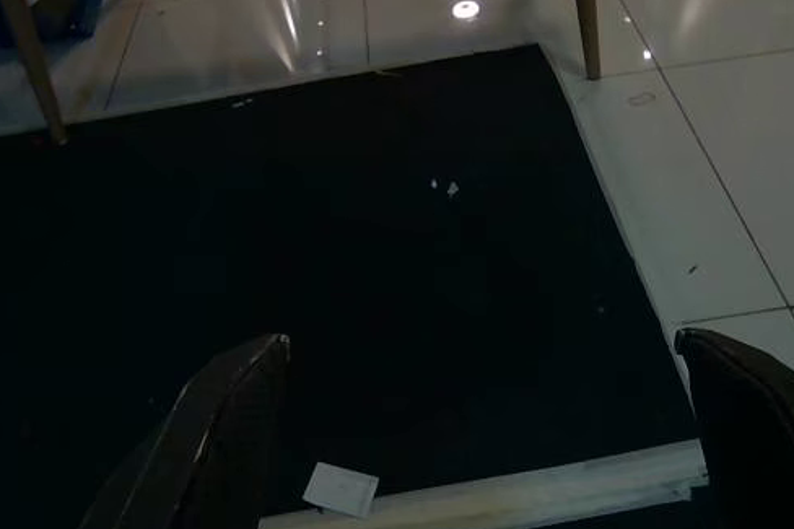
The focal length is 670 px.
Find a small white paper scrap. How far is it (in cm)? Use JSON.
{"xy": [340, 490], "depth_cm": 83.9}
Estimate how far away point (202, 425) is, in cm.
8.0
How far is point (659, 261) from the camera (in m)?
1.006
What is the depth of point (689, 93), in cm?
124.3
